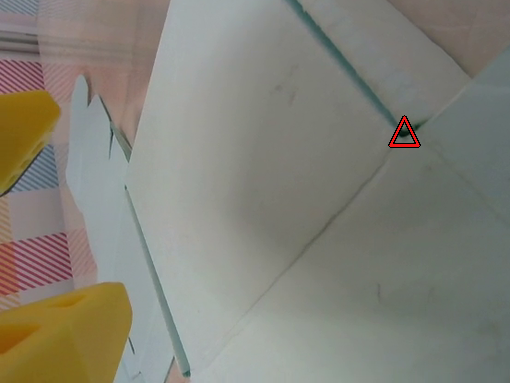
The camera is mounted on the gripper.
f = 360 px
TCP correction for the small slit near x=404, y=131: Right: 0.9 inches / up: 1.7 inches.
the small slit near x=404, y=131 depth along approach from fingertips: 0.3 inches.
